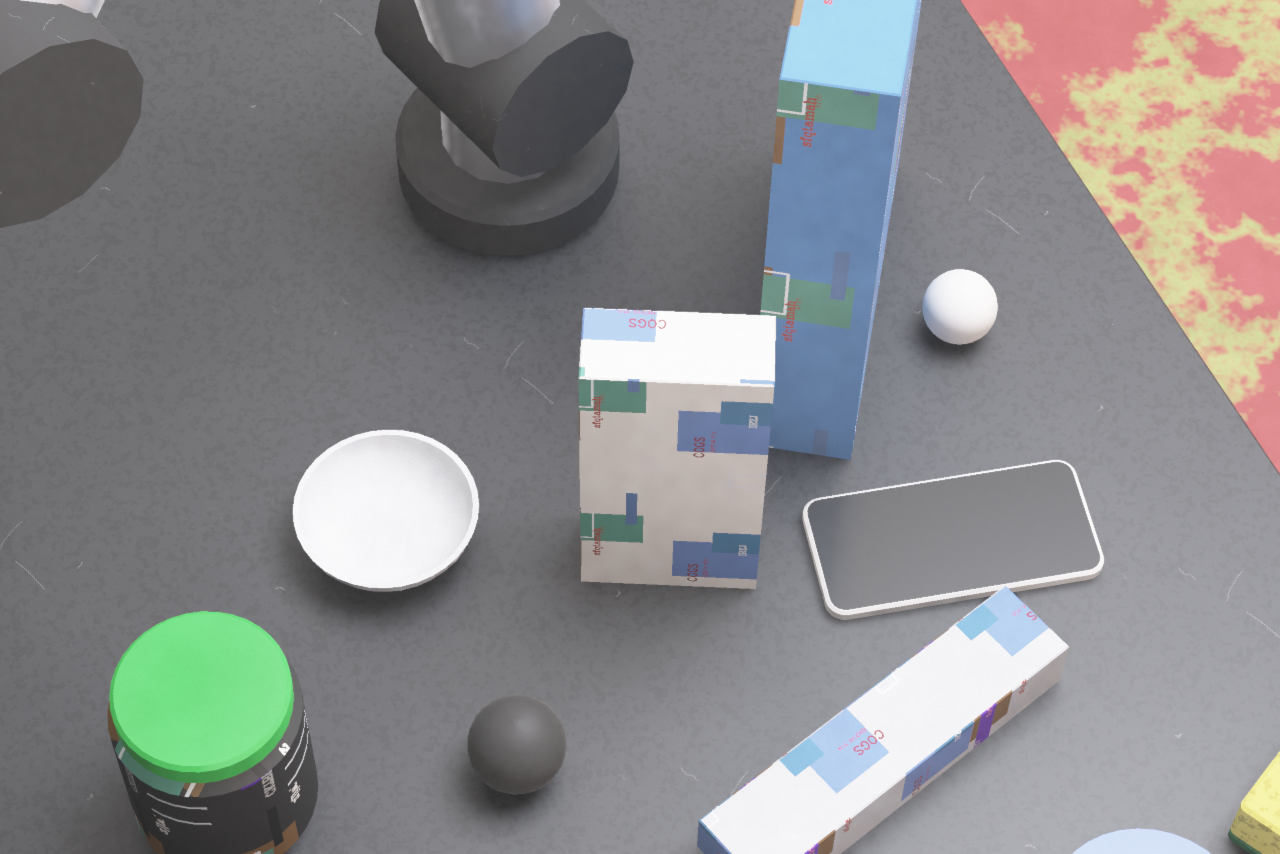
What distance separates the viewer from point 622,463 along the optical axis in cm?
134.5

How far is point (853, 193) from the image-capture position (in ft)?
4.256

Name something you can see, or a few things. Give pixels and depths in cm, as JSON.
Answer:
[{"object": "ball", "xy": [960, 306], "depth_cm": 149.3}]

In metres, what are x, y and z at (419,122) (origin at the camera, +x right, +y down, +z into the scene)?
(-0.121, -0.167, 1.558)

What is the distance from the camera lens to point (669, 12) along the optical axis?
165.0cm

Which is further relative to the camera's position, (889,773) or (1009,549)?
(1009,549)

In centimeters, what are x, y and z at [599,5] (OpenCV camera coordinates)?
(-2.4, -24.5, 165.3)

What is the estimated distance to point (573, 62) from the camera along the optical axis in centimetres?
145.4

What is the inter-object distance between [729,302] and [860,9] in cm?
30.4

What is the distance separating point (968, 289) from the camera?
4.905ft

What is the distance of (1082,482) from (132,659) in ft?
1.651

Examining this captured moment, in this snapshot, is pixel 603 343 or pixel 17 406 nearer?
pixel 603 343

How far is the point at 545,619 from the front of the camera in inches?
56.24

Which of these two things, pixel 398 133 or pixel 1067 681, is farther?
pixel 398 133

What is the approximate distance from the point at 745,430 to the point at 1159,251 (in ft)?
4.553

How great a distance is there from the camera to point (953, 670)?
54.12 inches

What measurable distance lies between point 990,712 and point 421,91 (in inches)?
17.58

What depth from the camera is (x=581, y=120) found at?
149.8 cm
